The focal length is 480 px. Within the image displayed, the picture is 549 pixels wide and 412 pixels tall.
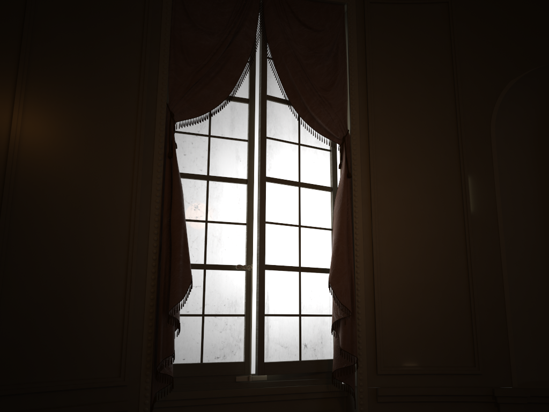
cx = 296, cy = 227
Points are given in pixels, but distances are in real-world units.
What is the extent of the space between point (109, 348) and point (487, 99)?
3.06 meters

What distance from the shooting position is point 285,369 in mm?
3150

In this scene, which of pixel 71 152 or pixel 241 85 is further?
pixel 241 85

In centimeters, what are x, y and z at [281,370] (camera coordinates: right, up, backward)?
(-10, -94, -313)

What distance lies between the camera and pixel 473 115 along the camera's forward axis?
3.50 metres

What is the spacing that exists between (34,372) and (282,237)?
65.8 inches

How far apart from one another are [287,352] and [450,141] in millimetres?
1908

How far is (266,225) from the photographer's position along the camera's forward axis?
129 inches

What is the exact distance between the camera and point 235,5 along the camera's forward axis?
11.2 ft

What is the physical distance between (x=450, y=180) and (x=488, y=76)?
33.8 inches

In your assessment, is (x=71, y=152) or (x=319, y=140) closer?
(x=71, y=152)

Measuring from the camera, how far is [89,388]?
8.30ft

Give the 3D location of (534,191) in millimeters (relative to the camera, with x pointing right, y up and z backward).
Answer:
(1865, 287, -3721)

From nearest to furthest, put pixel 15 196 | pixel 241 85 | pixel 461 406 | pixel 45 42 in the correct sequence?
1. pixel 15 196
2. pixel 45 42
3. pixel 461 406
4. pixel 241 85

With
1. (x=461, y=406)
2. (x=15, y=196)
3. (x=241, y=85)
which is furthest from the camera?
(x=241, y=85)

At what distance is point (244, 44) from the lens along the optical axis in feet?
11.1

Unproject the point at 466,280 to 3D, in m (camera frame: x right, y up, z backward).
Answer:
(1.17, -0.36, -3.27)

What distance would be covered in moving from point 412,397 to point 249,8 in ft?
9.61

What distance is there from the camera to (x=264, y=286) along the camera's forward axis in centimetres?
318

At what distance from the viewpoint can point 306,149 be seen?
11.7 feet

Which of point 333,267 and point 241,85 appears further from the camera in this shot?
point 241,85

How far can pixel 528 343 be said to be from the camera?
136 inches

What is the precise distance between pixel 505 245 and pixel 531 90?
1.24 m
